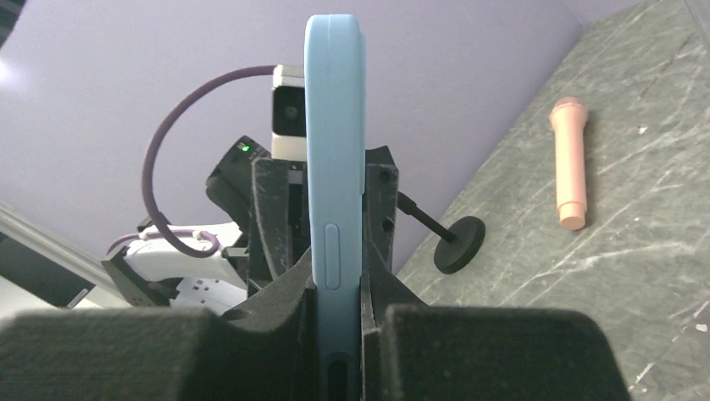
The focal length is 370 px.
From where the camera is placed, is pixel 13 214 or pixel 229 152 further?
pixel 13 214

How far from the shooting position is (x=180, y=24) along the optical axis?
0.69 m

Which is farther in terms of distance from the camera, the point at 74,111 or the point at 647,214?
the point at 74,111

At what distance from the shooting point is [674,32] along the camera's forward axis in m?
0.49

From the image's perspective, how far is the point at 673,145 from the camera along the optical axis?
37.5cm

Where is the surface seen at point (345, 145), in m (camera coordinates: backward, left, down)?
(-0.085, 0.002, -0.013)

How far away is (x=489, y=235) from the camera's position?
57.1 centimetres

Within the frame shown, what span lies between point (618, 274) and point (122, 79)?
2.754 feet

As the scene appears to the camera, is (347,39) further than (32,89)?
No

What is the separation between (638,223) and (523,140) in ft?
1.11

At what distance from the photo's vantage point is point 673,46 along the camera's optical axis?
472mm

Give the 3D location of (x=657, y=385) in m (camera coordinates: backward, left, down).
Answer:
(-0.262, -0.221, 0.135)

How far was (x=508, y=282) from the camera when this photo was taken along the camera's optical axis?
1.532ft

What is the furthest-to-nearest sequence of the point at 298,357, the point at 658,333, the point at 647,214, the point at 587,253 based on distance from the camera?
the point at 587,253
the point at 647,214
the point at 658,333
the point at 298,357

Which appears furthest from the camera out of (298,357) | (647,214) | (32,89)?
(32,89)

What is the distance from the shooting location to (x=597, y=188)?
431 millimetres

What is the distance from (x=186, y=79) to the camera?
71.4cm

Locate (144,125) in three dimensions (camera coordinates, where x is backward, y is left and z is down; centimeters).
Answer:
(-72.3, 41.2, -14.7)

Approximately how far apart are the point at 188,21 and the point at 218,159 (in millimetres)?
264

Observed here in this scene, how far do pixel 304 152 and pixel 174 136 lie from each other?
0.59 m

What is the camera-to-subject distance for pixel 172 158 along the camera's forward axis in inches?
28.91

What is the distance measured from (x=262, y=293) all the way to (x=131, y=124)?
0.77m

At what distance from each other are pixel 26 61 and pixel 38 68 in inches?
0.87
